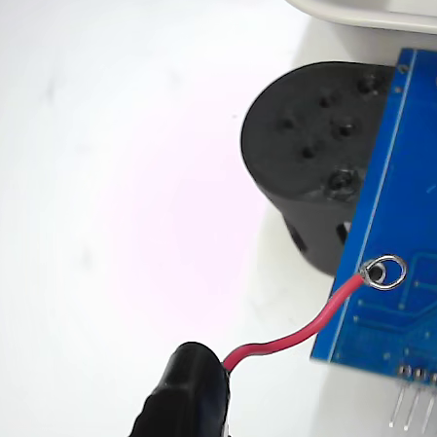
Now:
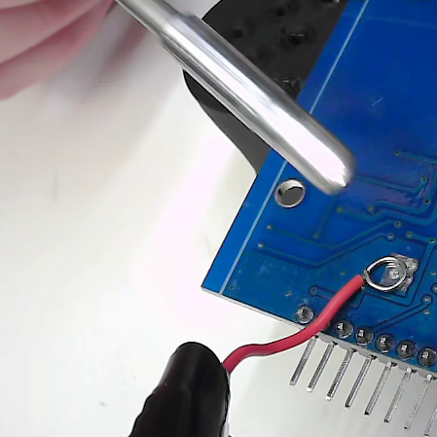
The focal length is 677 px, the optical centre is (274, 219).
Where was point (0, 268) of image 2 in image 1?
[36, 339]
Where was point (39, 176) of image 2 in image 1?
[61, 248]
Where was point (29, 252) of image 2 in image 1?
[66, 323]
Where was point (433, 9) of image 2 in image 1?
out of view
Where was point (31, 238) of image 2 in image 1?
[65, 309]
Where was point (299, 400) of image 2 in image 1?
[356, 431]
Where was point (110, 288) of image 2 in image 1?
[158, 351]
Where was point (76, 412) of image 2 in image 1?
out of view
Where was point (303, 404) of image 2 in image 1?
[360, 434]
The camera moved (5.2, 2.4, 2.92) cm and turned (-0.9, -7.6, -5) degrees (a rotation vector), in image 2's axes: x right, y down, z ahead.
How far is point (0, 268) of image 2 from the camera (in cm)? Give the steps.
Match in image 1: (36, 339)
Lens distortion: too large to triangulate
Estimated depth ≈ 30.7 cm
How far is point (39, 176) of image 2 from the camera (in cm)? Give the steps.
Match in image 1: (61, 248)
Lens distortion: too large to triangulate
Estimated depth ≈ 32.4 cm
